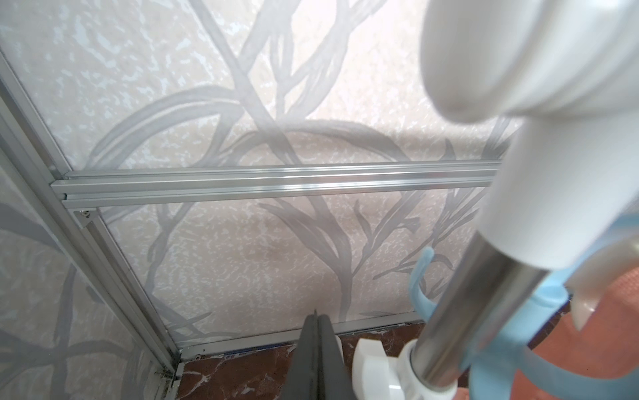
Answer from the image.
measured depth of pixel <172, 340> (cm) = 46
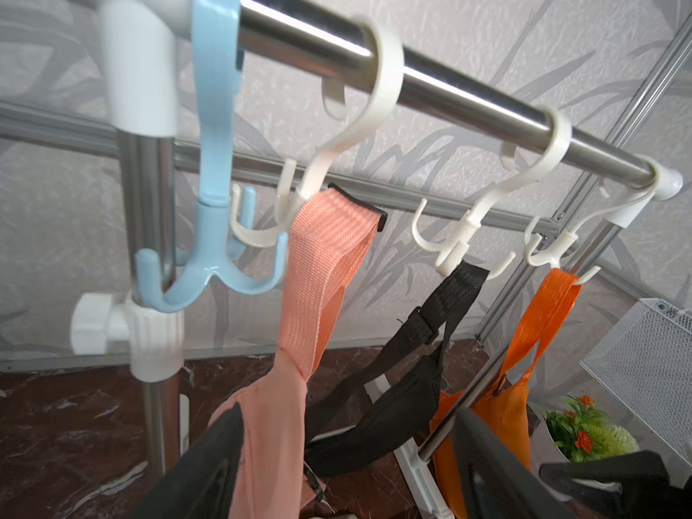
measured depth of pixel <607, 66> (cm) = 58
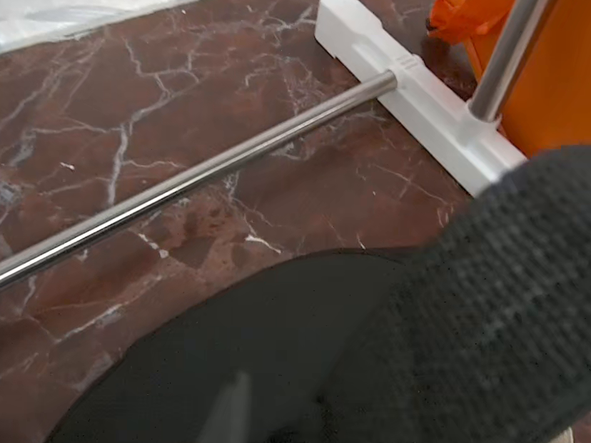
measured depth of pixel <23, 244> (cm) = 34
